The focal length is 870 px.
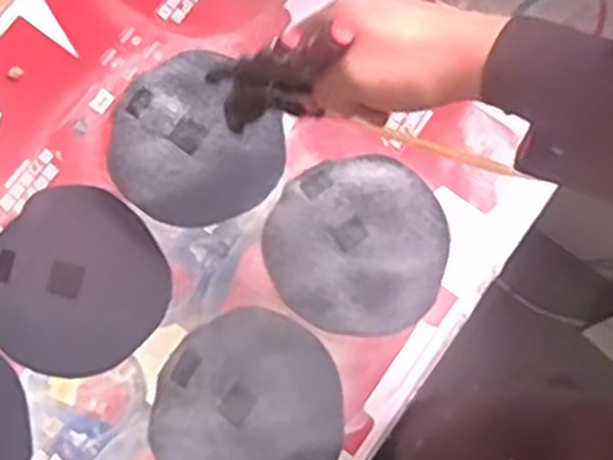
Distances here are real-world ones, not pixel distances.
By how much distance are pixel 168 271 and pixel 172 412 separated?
111mm

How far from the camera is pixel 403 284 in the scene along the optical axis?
0.731 m

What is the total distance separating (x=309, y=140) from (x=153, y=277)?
0.174m

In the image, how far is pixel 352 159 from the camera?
29.32 inches

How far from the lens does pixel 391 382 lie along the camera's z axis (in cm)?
71.5

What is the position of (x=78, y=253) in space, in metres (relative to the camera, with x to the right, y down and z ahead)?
(-0.185, 0.019, 0.698)

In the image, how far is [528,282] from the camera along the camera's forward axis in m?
1.691

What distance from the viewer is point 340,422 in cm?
70.4

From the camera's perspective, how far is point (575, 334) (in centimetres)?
155.0

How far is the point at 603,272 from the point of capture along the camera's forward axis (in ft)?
5.359

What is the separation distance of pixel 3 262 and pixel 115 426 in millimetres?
159

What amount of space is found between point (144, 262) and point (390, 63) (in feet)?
1.018

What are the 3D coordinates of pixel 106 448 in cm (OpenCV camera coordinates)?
(-15.6, 16.9, 68.1)

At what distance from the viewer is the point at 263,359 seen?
2.316ft

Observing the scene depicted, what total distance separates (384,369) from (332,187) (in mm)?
152

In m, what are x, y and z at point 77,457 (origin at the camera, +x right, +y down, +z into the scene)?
(-0.178, 0.175, 0.676)

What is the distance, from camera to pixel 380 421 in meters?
0.709

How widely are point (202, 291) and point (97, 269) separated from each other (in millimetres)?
86
